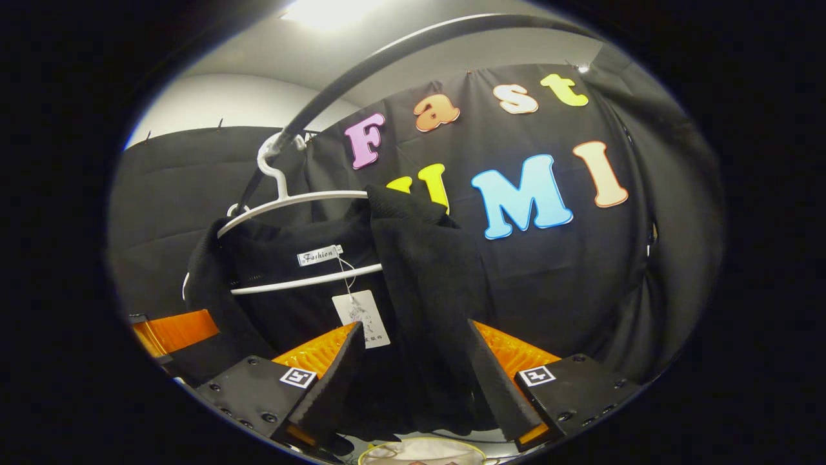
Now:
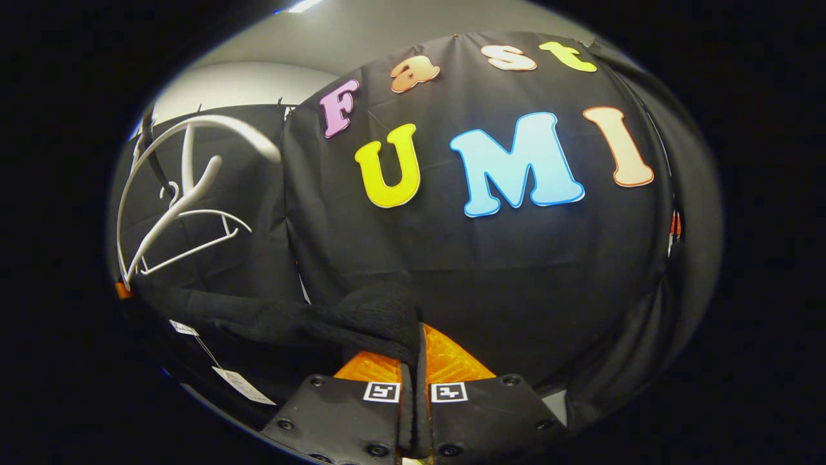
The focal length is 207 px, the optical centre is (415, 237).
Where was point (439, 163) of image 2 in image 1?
[463, 197]
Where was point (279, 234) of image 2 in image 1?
hidden
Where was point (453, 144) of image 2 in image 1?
[474, 182]
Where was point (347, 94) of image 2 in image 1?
[373, 128]
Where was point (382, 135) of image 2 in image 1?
[412, 172]
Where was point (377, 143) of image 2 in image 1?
[407, 178]
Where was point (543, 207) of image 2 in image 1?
[543, 229]
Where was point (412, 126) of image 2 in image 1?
[440, 166]
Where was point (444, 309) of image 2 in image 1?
[472, 312]
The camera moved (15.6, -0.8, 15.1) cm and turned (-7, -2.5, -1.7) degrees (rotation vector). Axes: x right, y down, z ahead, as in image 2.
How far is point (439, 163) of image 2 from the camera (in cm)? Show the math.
Match in image 1: (463, 197)
Lens distortion: too large to triangulate
Estimated depth ≈ 59.3 cm
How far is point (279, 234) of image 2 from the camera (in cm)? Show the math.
Match in image 1: hidden, so can't triangulate
Estimated depth ≈ 94.6 cm
